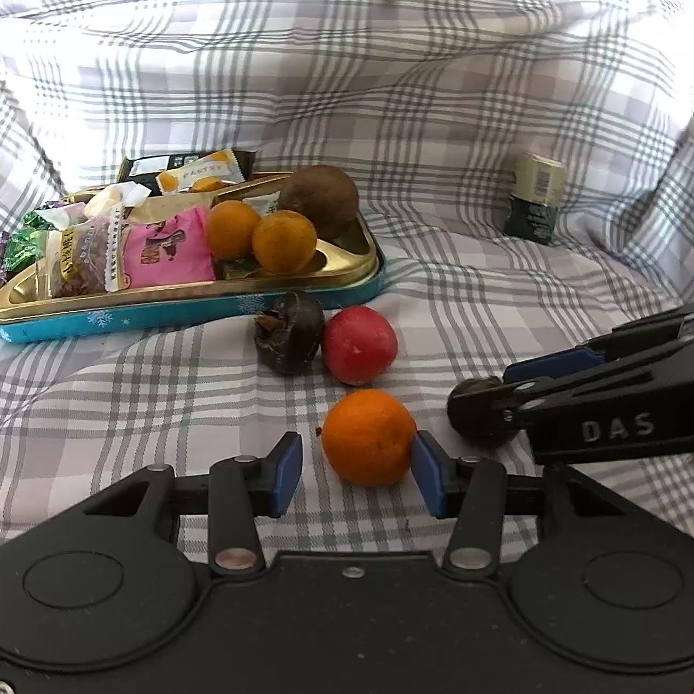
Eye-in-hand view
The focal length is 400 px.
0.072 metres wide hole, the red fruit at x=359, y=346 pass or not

Yes

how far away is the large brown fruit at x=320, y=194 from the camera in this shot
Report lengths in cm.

26.6 centimetres

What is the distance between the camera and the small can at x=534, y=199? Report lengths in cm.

36.0 centimetres

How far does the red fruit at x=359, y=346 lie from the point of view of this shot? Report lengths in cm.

20.5 centimetres

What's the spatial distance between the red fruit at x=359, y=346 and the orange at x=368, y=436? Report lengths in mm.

63 millimetres

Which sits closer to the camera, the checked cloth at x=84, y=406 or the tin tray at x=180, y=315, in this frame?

The checked cloth

